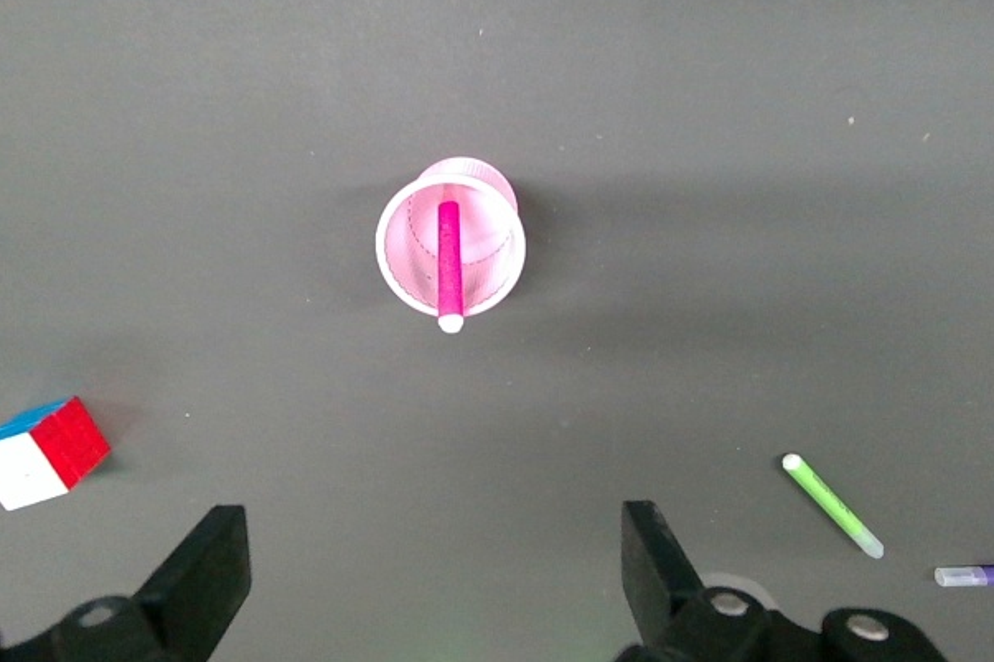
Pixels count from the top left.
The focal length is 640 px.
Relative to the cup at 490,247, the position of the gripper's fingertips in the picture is lower.
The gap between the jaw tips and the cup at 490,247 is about 13.1 inches.
